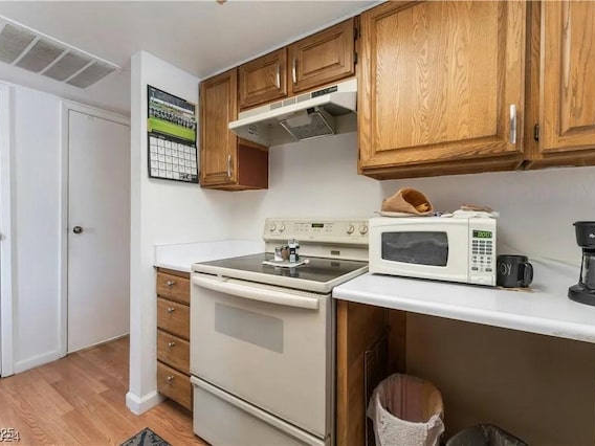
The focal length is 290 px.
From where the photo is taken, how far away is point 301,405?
3.51 ft

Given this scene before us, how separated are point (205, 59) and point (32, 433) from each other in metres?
2.33

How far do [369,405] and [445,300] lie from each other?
0.63 metres

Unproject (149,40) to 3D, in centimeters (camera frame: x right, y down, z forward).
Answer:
(-84, -104, 160)

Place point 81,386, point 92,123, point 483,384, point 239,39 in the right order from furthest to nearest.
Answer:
point 92,123 → point 81,386 → point 239,39 → point 483,384

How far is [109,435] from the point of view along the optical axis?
148 centimetres

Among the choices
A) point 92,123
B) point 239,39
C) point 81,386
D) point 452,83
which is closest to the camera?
point 452,83

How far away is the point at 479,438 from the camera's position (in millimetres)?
1167

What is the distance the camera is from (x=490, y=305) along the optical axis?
2.81 feet

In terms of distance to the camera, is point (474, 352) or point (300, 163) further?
point (300, 163)

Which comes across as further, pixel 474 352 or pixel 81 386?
pixel 81 386

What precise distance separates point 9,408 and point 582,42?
10.5ft

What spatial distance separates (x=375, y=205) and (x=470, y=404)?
1076mm

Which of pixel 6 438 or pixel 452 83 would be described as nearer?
pixel 452 83

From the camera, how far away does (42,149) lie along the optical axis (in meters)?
2.20

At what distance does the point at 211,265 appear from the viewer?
4.61 ft

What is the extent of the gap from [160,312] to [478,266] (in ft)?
5.57

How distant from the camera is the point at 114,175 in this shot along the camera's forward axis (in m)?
2.64

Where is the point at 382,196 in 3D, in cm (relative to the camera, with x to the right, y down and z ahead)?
(48, -15, 163)

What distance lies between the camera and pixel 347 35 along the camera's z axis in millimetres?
1409

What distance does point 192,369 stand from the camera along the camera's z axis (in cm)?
145

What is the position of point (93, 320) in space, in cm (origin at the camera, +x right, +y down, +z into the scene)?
(-182, 87, 249)

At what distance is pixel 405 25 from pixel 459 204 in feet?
2.79
